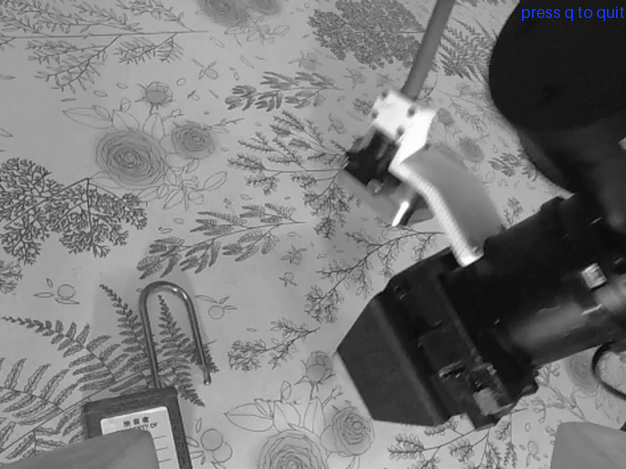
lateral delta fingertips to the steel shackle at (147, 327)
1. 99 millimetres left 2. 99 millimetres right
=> 1
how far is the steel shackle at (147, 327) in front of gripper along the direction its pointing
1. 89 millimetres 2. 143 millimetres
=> 2
